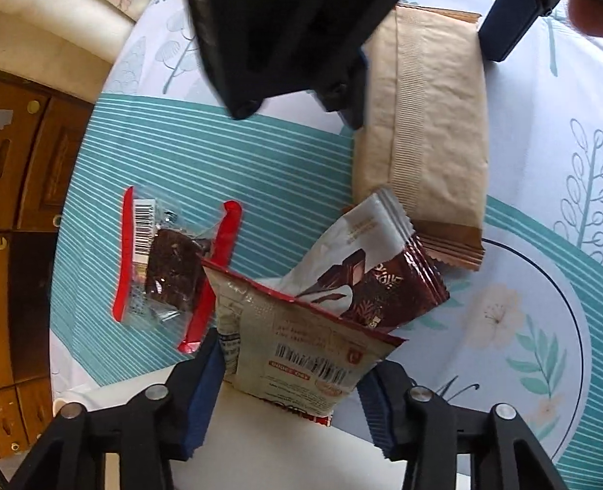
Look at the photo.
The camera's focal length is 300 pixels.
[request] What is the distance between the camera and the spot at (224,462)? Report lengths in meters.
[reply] about 0.080 m
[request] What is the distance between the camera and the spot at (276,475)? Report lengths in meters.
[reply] about 0.083 m
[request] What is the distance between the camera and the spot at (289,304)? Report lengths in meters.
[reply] about 0.088 m
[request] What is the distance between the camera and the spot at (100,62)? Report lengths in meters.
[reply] about 0.200 m
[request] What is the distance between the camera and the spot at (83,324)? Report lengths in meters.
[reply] about 0.195 m
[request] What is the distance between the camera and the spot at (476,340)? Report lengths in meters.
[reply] about 0.115 m
